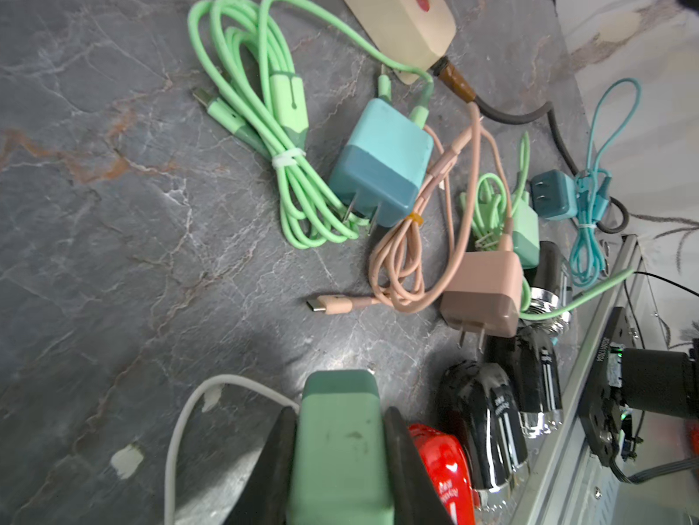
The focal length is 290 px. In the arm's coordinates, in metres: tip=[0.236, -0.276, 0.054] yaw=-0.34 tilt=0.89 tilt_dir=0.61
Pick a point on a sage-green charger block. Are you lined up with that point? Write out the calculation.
Sage-green charger block: at (338, 468)
Going straight down, the gripper lands at: (343, 425)
Error right in the image ≈ -0.013 m
Error up in the image ≈ -0.003 m
Image right, in the arm's axes = (cos(yaw), sin(yaw)) = (cos(-0.34), sin(-0.34)) = (0.943, -0.333)
Image up, in the arm's axes = (-sin(yaw), cos(yaw)) = (0.333, 0.943)
Move = error right × image right + error up × image up = -0.013 × (0.943, -0.333) + (-0.003) × (0.333, 0.943) = (-0.013, 0.002) m
New position = tip + move = (0.236, -0.276) + (-0.013, 0.002) = (0.223, -0.274) m
Distance to move = √((-0.013)² + 0.002²) = 0.013 m
Lined up (within 0.02 m)? 0.013 < 0.02, so yes
